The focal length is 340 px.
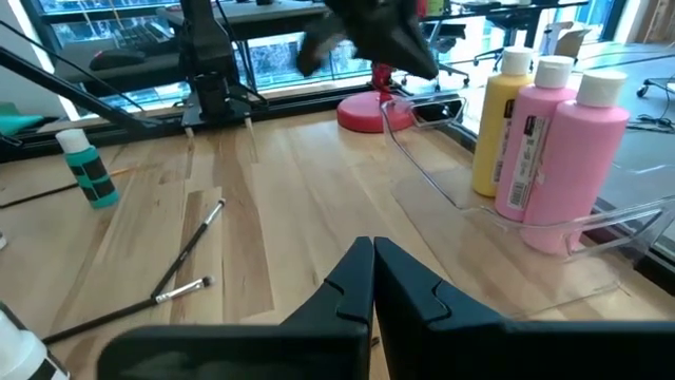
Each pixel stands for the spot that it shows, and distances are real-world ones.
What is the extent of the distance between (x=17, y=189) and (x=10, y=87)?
327.3 centimetres

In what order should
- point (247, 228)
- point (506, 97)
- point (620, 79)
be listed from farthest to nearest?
point (247, 228) → point (506, 97) → point (620, 79)

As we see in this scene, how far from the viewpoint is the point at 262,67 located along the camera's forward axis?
10.699 ft

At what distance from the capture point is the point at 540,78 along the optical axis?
301mm

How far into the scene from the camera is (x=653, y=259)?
11.83 inches

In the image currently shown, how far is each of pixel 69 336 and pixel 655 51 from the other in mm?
5573

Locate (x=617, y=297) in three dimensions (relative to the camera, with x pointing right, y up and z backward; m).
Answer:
(0.230, -0.090, -0.285)

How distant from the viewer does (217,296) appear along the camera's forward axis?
30.9 cm

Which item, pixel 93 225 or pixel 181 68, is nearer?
pixel 93 225

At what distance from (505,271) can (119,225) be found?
43.0 cm

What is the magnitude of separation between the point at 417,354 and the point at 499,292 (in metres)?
0.270

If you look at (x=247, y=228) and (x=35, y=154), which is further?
(x=35, y=154)

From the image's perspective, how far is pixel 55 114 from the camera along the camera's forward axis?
116.98 inches

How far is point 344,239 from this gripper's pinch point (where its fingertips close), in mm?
258

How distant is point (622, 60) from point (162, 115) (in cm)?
481.4

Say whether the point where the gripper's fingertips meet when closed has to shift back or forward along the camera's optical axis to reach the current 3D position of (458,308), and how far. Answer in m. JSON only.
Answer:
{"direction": "back", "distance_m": 0.048}

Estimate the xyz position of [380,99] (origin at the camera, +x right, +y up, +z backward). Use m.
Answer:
(0.065, 0.162, -0.613)

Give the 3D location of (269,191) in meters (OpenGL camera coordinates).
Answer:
(-0.098, -0.002, -0.452)

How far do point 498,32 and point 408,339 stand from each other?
13.710ft

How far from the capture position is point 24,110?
112.00 inches

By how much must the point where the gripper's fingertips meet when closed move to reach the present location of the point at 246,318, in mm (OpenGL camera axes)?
(-93, -90, -179)

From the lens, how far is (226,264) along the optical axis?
1.123ft

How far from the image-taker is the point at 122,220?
0.416m

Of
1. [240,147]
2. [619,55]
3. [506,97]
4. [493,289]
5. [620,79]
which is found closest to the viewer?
[620,79]

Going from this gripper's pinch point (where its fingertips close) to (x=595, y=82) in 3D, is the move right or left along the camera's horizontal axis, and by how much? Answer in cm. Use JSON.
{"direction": "right", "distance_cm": 17.6}

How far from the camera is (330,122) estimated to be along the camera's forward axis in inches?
25.34

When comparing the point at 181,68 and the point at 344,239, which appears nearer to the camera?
the point at 344,239
